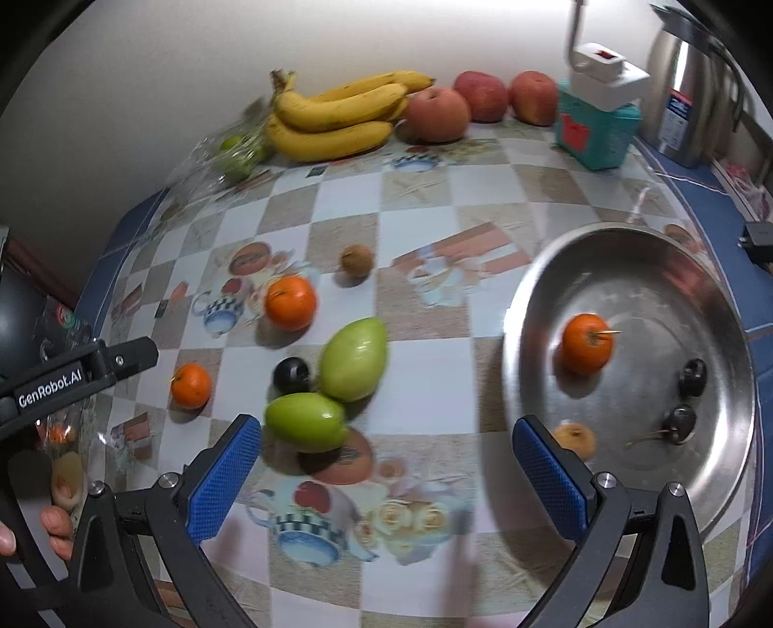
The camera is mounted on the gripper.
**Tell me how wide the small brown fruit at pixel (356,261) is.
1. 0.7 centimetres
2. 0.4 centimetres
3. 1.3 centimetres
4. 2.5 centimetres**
4

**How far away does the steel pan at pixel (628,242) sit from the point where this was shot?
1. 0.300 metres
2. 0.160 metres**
2

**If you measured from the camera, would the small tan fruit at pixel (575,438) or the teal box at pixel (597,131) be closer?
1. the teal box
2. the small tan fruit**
2

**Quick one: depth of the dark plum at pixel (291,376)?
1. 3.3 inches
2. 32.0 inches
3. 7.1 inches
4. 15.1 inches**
3

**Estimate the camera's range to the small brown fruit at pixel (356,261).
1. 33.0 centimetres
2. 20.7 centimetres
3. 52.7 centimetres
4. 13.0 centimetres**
2

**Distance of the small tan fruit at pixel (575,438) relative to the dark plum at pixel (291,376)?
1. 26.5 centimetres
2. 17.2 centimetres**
2

